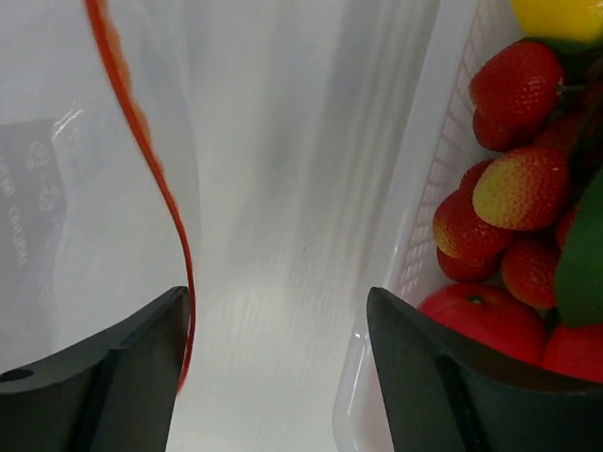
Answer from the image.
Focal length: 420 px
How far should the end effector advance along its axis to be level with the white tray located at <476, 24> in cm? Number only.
10

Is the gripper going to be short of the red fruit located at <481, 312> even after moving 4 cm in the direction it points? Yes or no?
no

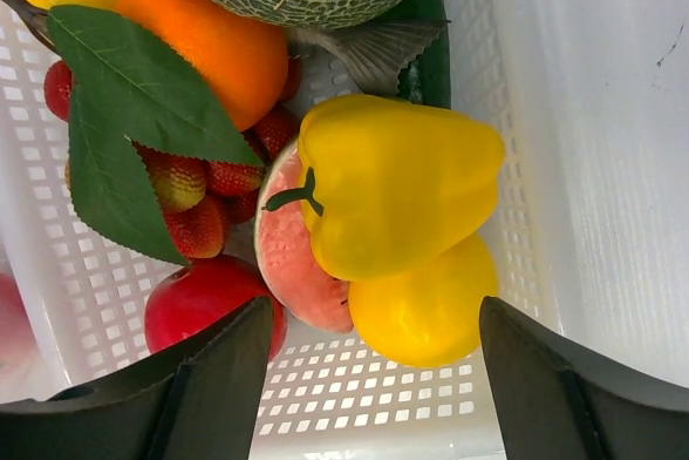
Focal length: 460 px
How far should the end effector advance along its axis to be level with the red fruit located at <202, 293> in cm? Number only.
6

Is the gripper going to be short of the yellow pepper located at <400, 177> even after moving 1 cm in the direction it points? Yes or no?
yes

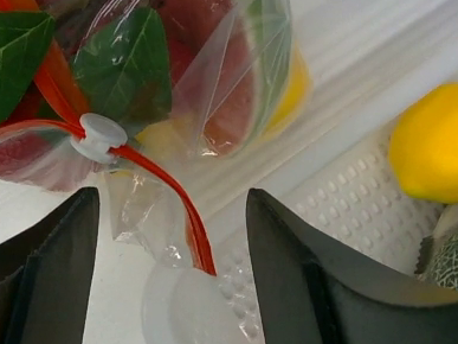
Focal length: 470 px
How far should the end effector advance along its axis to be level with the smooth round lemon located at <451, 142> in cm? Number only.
9

